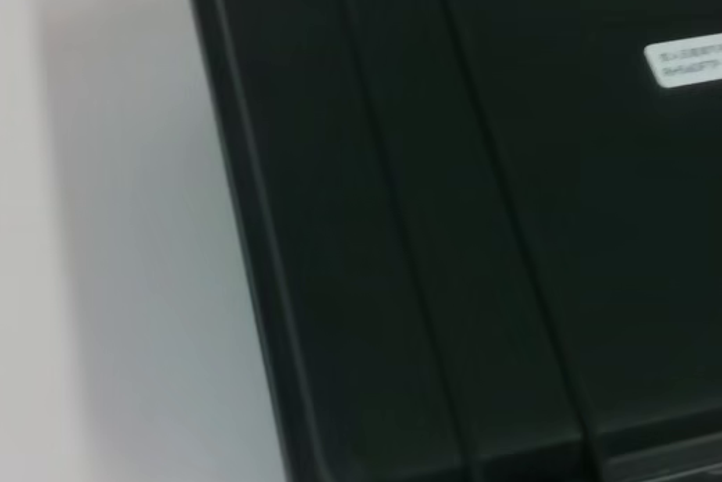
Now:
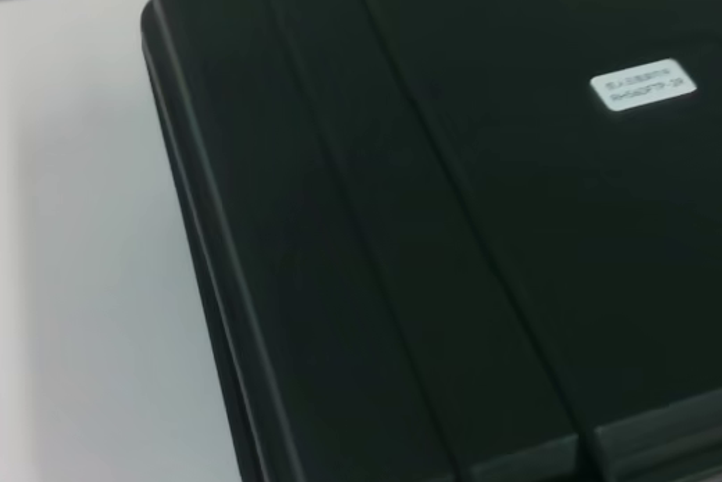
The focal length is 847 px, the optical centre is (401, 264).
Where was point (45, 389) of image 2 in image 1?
[58, 299]
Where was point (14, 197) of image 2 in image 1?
[35, 90]
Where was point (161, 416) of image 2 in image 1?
[183, 337]
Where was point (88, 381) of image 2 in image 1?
[105, 294]
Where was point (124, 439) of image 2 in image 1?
[141, 359]
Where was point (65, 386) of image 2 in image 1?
[81, 298]
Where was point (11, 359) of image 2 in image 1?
[24, 263]
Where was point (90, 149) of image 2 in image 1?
[120, 45]
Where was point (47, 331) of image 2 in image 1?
[64, 237]
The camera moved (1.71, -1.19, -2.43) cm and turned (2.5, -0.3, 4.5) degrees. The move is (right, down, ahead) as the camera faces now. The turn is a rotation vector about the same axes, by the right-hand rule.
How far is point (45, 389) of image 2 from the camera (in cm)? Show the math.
Same point in image 1: (58, 299)
Lens distortion: small
Without the rotation = (58, 299) rotated by (-2.5, 0.3, -4.5) degrees = (67, 363)
Parallax in y = 363 - 389 = -26 px
Pixels from centre = 363 - 264 = 99 px
Depth = (focal length * move down - pixels from centre * move ahead) / parallax = (847 * (-1.19) - 99 * (-2.43)) / (-26) = (-1007.93 - (-240.57)) / (-26) = -767.36 / (-26) = 29.5 cm
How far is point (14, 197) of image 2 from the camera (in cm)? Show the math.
Same point in image 1: (35, 90)
Lens distortion: small
Without the rotation = (35, 90) rotated by (-2.5, 0.3, -4.5) degrees = (32, 157)
Parallax in y = 157 - 197 = -40 px
Pixels from centre = 157 - 264 = -107 px
Depth = (focal length * move down - pixels from centre * move ahead) / parallax = (847 * (-1.19) - (-107) * (-2.43)) / (-40) = (-1007.93 - 260.01) / (-40) = -1267.94 / (-40) = 31.7 cm
